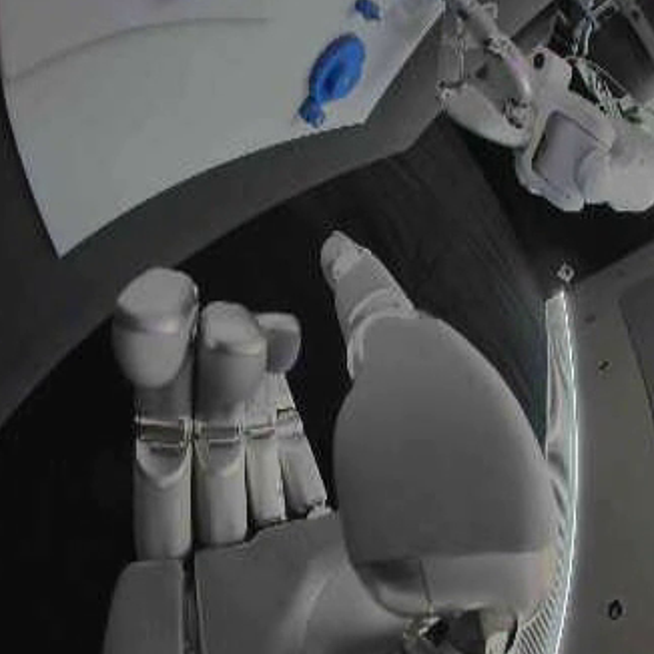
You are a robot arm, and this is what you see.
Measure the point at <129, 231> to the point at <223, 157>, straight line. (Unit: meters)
I'd say 0.10 m.
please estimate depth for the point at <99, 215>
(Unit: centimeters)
14 cm, roughly.
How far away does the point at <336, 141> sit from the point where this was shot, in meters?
0.38 m or so.
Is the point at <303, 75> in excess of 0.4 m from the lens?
No.
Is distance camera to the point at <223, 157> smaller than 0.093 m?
No.
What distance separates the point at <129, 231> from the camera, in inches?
About 8 in from the camera.
